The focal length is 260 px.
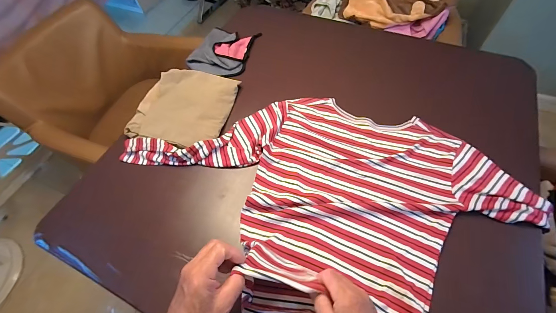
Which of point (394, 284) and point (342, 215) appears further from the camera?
point (342, 215)

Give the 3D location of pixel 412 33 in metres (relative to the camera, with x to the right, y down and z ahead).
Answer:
(0.596, -0.545, 1.163)

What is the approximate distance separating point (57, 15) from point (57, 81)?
0.907 feet

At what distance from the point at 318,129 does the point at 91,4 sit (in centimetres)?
121.4

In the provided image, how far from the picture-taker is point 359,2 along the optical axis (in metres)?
1.151

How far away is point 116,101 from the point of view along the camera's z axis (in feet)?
4.190

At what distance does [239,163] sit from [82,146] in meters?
0.946

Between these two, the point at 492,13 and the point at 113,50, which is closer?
the point at 113,50

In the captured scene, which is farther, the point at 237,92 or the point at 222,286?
the point at 237,92

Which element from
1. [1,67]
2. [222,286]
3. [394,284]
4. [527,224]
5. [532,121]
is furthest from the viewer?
[1,67]

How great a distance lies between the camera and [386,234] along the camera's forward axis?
1.706ft

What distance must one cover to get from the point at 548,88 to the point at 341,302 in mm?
2078

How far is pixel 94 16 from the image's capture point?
1.168 meters

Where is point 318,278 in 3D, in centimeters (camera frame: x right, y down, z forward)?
(6.4, 19.2, 41.1)

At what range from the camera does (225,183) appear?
624 millimetres

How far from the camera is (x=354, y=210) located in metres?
0.541

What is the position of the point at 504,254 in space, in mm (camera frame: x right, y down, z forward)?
(435, 188, 504)

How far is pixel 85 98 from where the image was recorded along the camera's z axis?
116.4 cm

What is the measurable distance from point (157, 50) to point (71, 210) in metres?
0.815

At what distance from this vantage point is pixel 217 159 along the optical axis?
2.101 ft

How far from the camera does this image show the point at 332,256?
504 millimetres

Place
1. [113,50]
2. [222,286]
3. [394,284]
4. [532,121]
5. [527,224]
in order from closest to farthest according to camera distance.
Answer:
[222,286], [394,284], [527,224], [532,121], [113,50]

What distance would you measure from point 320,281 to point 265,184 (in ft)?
0.818
